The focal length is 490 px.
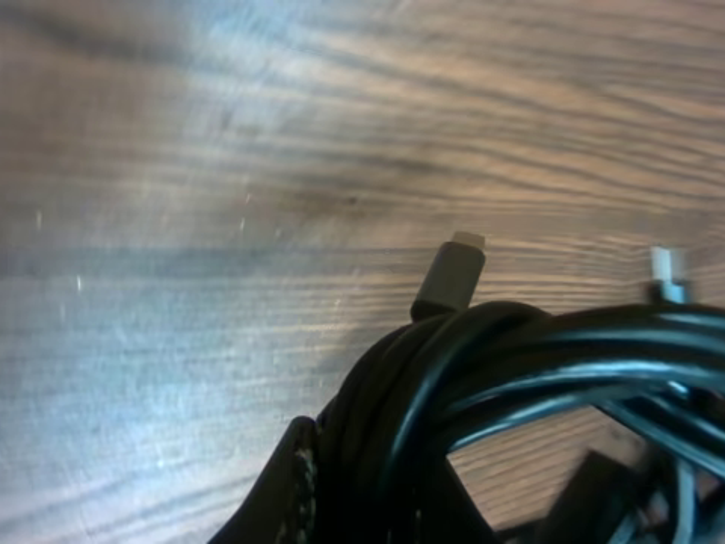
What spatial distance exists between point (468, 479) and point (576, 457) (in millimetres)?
83

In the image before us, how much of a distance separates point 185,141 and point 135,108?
16mm

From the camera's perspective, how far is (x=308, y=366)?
202 mm

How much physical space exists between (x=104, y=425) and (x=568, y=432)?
248 mm

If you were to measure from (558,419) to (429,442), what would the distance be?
8.97 inches

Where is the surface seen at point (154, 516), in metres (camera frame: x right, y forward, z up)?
(-0.085, 0.201, -0.100)

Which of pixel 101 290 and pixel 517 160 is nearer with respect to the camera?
pixel 101 290

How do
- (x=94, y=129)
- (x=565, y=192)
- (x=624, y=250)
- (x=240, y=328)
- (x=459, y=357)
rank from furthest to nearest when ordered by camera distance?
(x=624, y=250)
(x=565, y=192)
(x=240, y=328)
(x=94, y=129)
(x=459, y=357)

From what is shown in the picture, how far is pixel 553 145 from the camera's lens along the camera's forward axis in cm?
20.8

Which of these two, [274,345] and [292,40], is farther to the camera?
[274,345]

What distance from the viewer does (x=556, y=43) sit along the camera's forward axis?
19.0 centimetres

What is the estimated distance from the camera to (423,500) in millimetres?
63

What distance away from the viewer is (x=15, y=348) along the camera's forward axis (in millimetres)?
156

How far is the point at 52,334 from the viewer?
15.9 cm

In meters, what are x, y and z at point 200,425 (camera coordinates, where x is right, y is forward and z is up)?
(-0.063, 0.192, -0.060)

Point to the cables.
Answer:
[567, 363]

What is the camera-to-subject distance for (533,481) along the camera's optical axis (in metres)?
0.296

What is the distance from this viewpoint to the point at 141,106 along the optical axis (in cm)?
14.5
